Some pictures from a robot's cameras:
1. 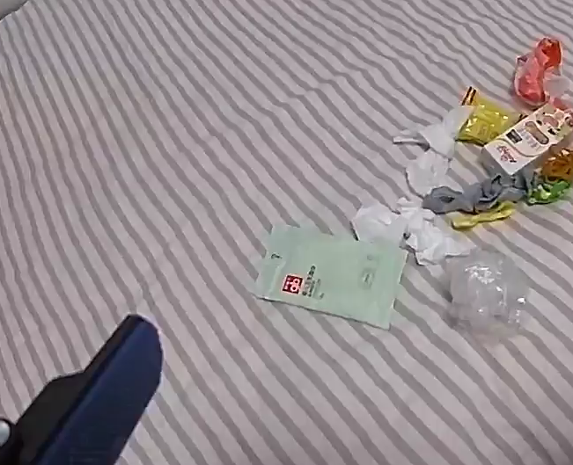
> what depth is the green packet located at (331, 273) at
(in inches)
approx. 22.0 in
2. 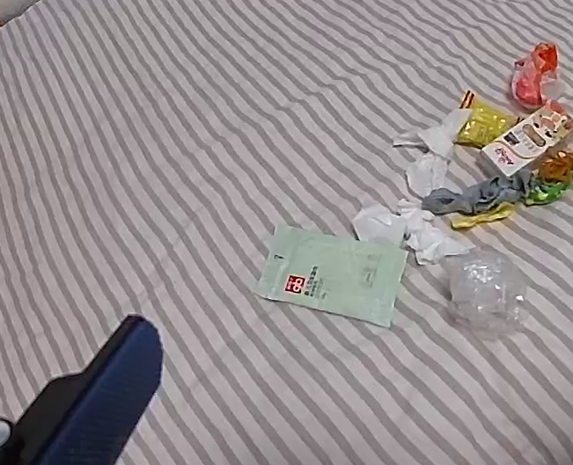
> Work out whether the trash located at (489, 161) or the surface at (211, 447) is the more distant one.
the trash located at (489, 161)
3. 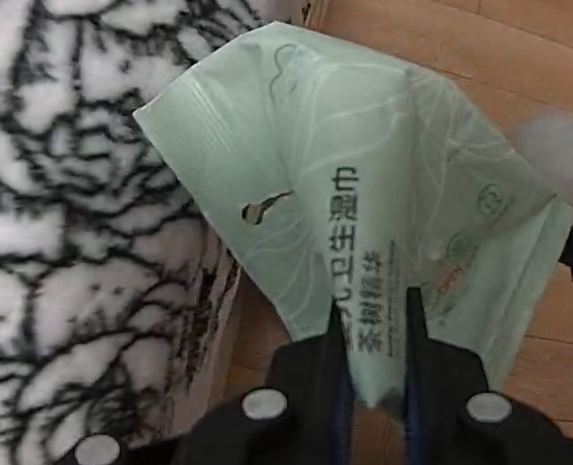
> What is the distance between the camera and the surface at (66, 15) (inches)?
approx. 4.4 in
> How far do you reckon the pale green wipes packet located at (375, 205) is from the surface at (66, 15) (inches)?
approx. 3.3 in
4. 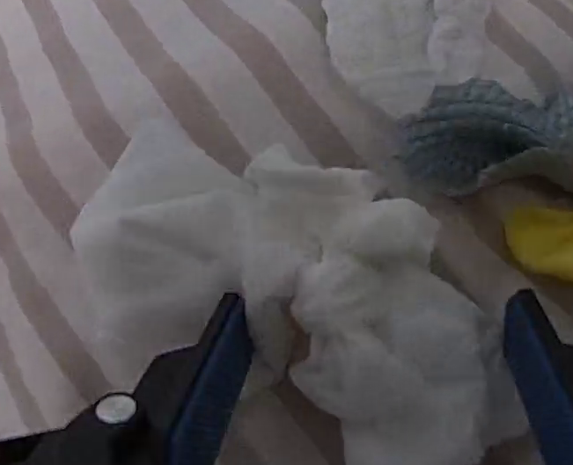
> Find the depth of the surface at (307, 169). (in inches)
approx. 4.7 in
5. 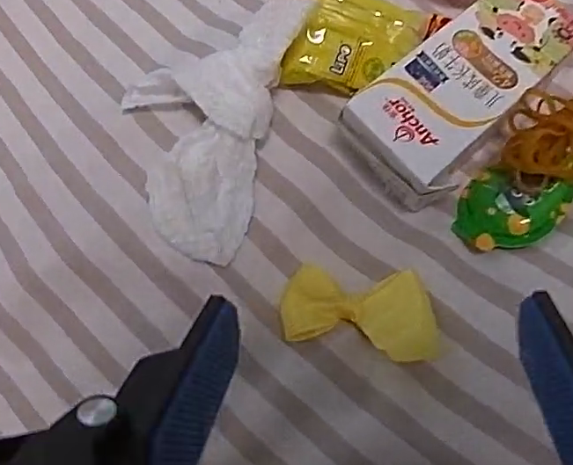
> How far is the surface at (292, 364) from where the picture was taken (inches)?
approx. 8.2 in
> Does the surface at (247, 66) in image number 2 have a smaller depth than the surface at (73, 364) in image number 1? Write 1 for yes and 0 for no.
0
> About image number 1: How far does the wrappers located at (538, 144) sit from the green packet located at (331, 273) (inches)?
approx. 10.7 in
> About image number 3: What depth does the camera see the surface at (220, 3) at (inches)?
approx. 5.3 in
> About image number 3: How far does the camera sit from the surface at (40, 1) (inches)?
approx. 4.3 in
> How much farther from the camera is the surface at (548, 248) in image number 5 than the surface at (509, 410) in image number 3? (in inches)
5.3 in
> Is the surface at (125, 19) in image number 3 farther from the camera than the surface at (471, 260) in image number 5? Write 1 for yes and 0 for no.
0
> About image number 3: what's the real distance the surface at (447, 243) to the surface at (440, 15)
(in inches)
approx. 30.4 in
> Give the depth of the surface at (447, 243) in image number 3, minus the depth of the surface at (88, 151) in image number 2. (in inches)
-22.9 in
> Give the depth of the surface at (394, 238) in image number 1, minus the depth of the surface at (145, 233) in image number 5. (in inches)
13.1 in
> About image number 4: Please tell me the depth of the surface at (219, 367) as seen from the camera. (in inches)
approx. 3.9 in
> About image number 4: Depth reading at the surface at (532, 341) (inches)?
approx. 3.7 in
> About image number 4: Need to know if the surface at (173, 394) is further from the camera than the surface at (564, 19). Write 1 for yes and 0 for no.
0
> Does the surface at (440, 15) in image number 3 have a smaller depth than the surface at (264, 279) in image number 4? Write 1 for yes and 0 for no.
0
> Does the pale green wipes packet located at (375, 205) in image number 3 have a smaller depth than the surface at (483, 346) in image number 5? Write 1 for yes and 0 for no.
1
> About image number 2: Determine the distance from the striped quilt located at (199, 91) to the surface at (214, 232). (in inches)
approx. 9.5 in
